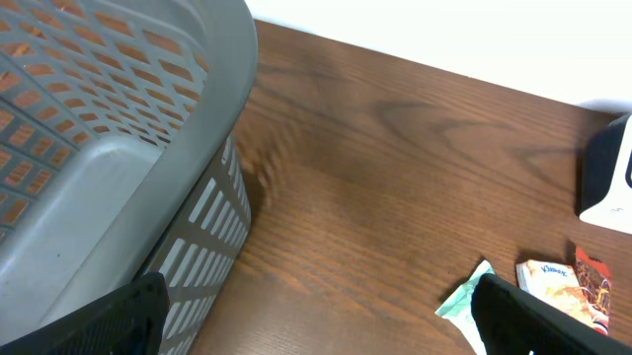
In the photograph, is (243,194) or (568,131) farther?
(568,131)

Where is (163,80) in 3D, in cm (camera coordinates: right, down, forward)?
(-11.7, -7.4, 24.1)

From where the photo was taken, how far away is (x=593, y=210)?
0.364 m

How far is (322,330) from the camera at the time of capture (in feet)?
1.131

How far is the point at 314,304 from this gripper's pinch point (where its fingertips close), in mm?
279

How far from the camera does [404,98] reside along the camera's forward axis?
0.446 meters

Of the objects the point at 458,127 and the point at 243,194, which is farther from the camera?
the point at 458,127

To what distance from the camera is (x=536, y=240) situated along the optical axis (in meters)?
0.378

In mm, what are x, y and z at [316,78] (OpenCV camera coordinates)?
(-3, -142, 456)

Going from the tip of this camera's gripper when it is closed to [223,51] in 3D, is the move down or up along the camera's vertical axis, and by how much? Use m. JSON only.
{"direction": "up", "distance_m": 0.089}

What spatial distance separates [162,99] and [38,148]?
0.561 feet

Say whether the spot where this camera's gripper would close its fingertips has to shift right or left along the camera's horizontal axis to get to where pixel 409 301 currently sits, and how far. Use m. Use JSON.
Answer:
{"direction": "right", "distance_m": 0.102}

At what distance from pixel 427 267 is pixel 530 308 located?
31.4cm

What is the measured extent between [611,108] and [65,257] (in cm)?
69.8

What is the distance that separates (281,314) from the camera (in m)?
0.350

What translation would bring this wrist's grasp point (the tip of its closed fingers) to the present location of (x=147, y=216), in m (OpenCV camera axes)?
(-0.062, -0.020, 0.022)

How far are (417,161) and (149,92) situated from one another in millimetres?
310

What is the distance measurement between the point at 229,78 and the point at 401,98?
1.155ft

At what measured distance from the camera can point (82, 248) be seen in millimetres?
348

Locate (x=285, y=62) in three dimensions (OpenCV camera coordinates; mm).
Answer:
(-47, -168, 465)

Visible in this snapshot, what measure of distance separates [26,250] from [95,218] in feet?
0.236

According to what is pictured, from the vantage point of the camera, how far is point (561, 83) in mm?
414

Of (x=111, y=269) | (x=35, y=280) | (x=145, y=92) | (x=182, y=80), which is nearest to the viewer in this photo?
(x=111, y=269)

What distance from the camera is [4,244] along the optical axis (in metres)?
0.331

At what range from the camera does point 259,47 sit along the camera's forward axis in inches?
18.69

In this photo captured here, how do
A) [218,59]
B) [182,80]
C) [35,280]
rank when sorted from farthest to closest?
[35,280], [182,80], [218,59]

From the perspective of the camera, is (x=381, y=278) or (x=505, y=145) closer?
(x=381, y=278)
